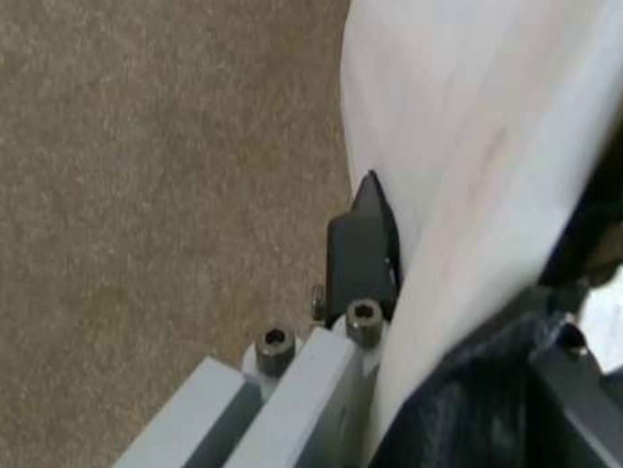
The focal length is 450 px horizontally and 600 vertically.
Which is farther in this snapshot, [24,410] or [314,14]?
[314,14]

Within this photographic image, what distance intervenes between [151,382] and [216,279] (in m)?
0.075

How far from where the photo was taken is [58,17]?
0.364 metres

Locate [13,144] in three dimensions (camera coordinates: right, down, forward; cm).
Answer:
(-21.8, -5.0, 33.8)

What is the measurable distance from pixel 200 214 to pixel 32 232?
118 millimetres

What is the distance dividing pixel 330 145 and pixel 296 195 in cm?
5.4

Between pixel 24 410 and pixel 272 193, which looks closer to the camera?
pixel 24 410

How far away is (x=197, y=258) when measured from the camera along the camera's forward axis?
1.216 feet

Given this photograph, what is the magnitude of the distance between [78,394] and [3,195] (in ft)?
0.392

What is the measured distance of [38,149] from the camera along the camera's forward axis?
13.51 inches

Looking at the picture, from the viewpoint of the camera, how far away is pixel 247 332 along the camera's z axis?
37.5cm

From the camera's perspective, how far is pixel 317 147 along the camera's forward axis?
1.403 feet

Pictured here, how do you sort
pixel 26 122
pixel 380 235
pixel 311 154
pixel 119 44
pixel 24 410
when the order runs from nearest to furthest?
pixel 380 235 → pixel 24 410 → pixel 26 122 → pixel 119 44 → pixel 311 154

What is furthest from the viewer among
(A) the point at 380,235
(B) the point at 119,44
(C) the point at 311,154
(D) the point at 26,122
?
(C) the point at 311,154

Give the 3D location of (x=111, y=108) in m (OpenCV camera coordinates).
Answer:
(-0.161, -0.076, 0.366)

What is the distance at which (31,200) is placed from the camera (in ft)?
1.101

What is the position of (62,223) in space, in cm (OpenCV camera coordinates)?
(-18.3, -0.6, 34.0)

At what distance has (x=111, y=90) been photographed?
0.369 m

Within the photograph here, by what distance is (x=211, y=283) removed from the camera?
37.1 cm

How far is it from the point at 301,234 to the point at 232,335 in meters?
0.090

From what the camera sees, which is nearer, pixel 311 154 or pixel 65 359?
pixel 65 359

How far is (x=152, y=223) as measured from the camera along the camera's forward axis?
1.190ft

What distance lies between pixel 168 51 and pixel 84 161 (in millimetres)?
100
